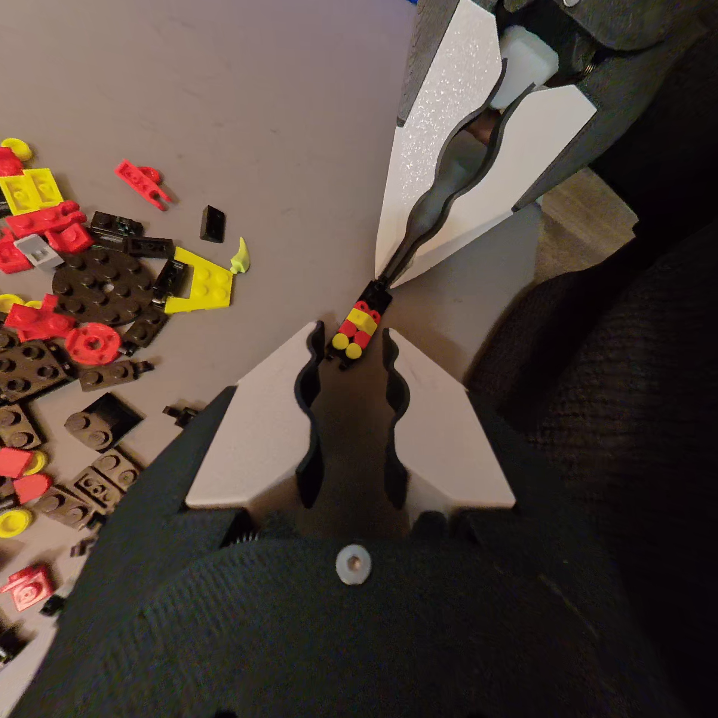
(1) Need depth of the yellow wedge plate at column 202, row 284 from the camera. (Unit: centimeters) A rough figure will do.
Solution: 13 cm
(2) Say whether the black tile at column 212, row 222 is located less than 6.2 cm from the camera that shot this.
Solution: no
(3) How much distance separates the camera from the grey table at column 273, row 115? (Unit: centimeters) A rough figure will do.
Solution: 17 cm
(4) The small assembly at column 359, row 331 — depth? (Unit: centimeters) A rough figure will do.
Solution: 15 cm
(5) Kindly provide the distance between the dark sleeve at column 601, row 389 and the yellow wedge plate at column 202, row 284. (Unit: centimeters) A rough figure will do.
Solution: 18 cm
